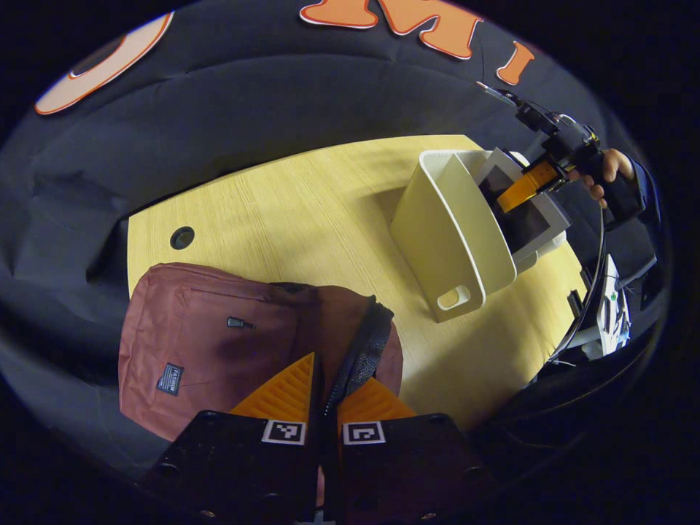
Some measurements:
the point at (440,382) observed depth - 34.0cm
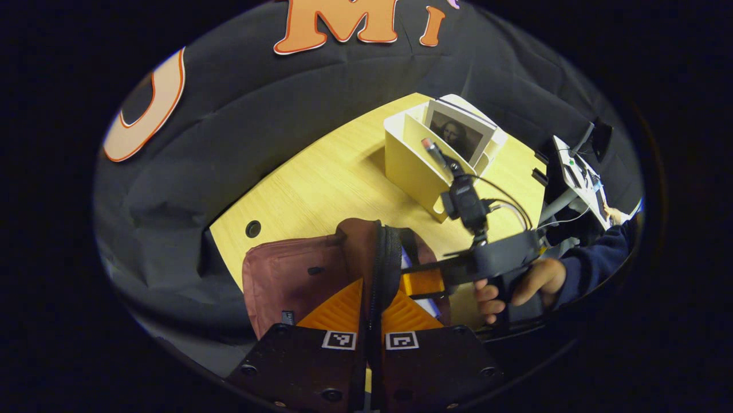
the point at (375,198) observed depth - 48.0cm
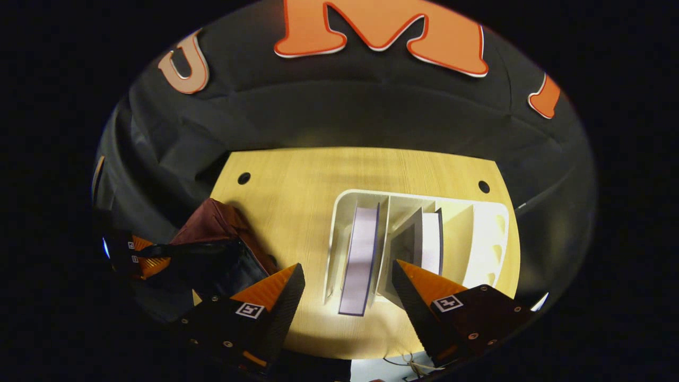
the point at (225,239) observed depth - 32.6cm
